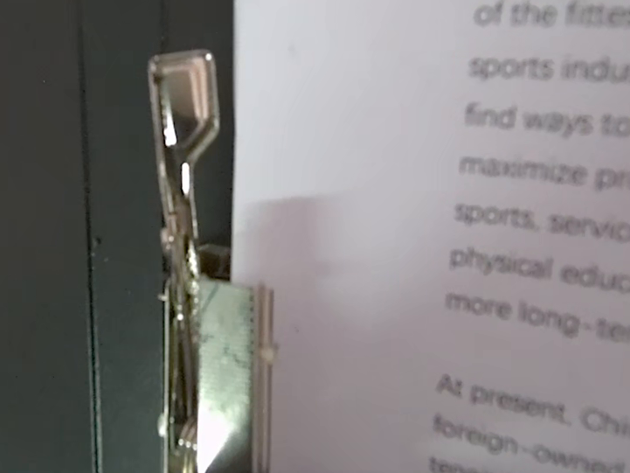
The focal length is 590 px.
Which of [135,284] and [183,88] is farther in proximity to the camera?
[135,284]

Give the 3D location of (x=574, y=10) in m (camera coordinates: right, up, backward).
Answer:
(0.033, 0.028, -0.081)

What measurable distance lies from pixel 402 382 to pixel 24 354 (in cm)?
9.3

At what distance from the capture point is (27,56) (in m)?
0.119

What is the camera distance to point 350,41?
3.58 inches

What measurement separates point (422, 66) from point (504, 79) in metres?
0.011

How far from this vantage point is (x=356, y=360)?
0.338 feet

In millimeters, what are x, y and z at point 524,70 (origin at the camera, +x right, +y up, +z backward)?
(28, 22, -85)

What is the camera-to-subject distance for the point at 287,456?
11.2 centimetres

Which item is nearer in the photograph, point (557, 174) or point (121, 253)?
point (557, 174)

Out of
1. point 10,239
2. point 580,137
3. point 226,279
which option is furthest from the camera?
point 10,239

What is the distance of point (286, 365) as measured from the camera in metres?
0.107

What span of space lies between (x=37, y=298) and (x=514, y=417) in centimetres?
10.2

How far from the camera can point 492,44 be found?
3.34 inches

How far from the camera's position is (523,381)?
0.310 ft

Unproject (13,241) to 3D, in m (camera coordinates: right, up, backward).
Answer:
(-0.072, -0.001, -0.132)

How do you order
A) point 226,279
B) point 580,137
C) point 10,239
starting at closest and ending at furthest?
point 580,137
point 226,279
point 10,239

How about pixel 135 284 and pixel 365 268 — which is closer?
pixel 365 268

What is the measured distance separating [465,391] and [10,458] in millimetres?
118

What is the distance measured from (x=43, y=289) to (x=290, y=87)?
0.254 feet

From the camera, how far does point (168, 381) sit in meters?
0.111

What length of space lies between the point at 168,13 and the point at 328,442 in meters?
0.078

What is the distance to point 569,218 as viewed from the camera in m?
0.087
